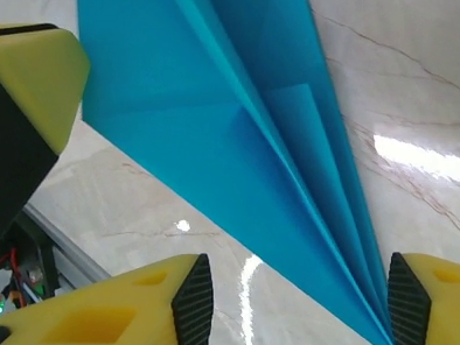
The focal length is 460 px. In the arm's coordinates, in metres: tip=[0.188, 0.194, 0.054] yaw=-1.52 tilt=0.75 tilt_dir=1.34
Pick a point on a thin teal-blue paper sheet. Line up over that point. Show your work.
Thin teal-blue paper sheet: at (278, 183)
Spot straight below the gripper: (414, 194)
Error right in the picture ≈ -0.045 m
Error up in the picture ≈ -0.008 m (measured in the arm's xy plane; from this camera angle, the point appears above the landing spot)
Picture right, in the arm's axes = (cos(yaw), sin(yaw)) = (cos(-1.52), sin(-1.52)) = (0.051, -0.999)
Picture up, in the arm's axes = (-sin(yaw), cos(yaw)) = (0.999, 0.051)
Move = error right * picture right + error up * picture up = -0.045 * (0.051, -0.999) + (-0.008) * (0.999, 0.051) = (-0.010, 0.045) m
Goal = tip + move = (0.188, 0.194) + (-0.010, 0.045) = (0.178, 0.239) m
Distance to move = sqrt((-0.010)^2 + 0.045^2) = 0.046 m
Lined up before the move (within 0.02 m)? 0.046 >= 0.02, so no
